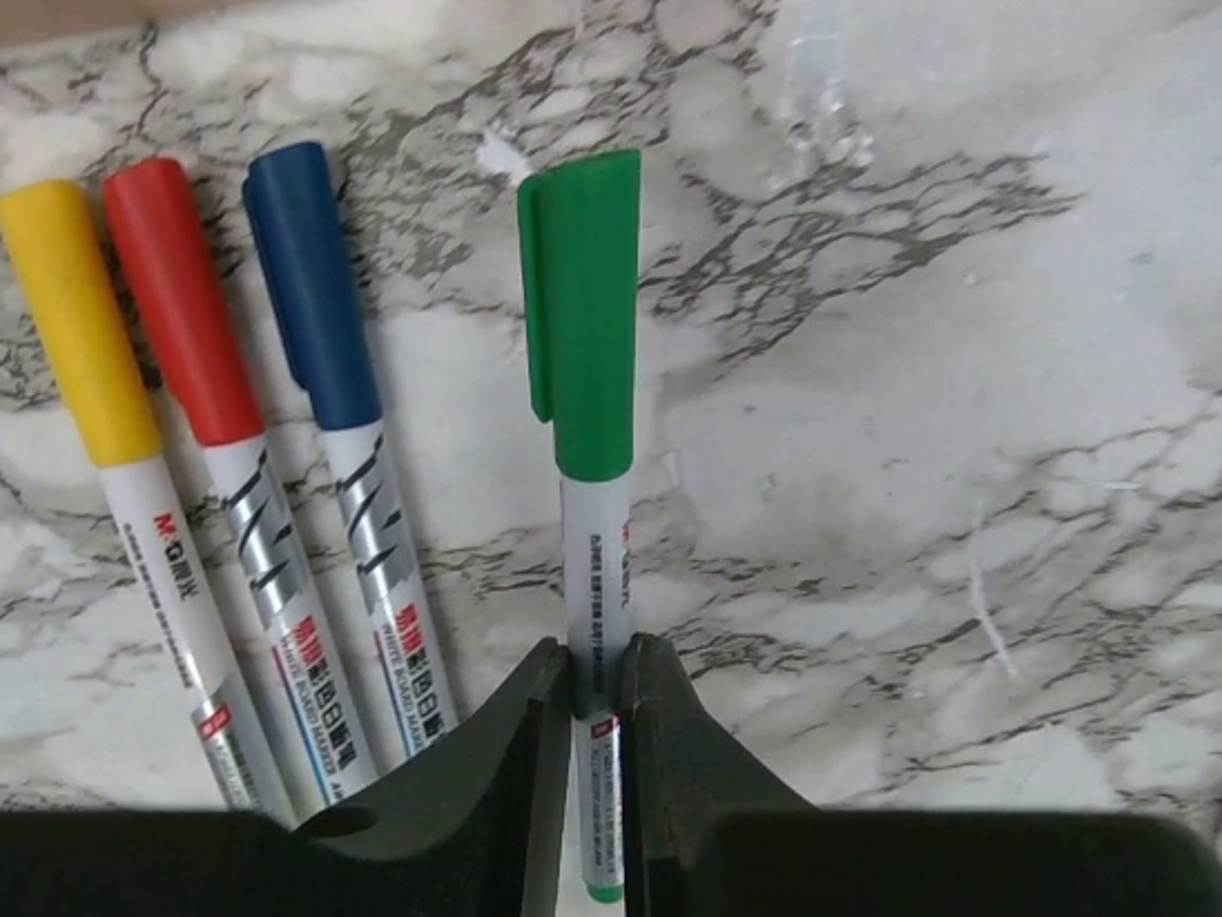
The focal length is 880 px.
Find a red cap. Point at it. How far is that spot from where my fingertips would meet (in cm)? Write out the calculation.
Where the fingertips would meet: at (599, 656), depth ~ 14.9 cm
Red cap: at (154, 221), depth ~ 12.6 cm
Ahead = object depth - fingertip depth = 12.6 - 14.9 = -2.3 cm
Right of the fingertips ~ -6.4 cm
Down from the fingertips ~ -6.6 cm
Straight-line distance = sqrt(ahead**2 + right**2 + down**2) = sqrt((-2.3)**2 + (-6.4)**2 + (-6.6)**2) = 9.5 cm
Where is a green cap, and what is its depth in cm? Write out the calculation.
Location: (576, 206)
Opposite edges: (578, 161), (578, 478)
Apparent span = 478 - 161 = 317 px
True span ~ 4.0 cm
Depth = focal length * true span / apparent span = 880 * 4.0 / 317 = 11.1 cm
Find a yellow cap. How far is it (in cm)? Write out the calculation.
Location: (45, 224)
Opposite edges: (33, 185), (122, 463)
Apparent span = sqrt((122 - 33)**2 + (463 - 185)**2) = 292 px
True span ~ 4.1 cm
Depth = focal length * true span / apparent span = 880 * 4.1 / 292 = 12.4 cm
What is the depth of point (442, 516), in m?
0.155
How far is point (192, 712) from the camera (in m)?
0.153
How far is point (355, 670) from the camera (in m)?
0.163
